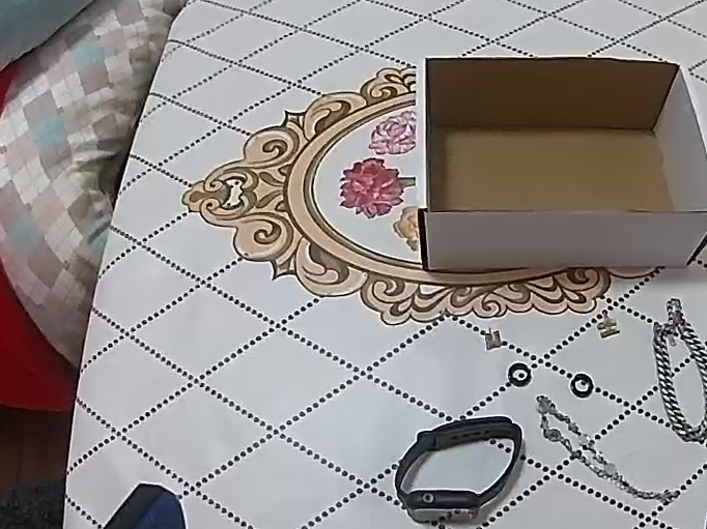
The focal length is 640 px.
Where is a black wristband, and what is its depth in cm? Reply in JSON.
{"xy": [427, 504], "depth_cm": 32.2}
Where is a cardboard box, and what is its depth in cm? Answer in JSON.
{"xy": [548, 163], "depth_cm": 42.9}
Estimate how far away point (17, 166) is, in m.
0.407
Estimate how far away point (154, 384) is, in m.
0.370
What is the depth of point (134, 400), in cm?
36.6
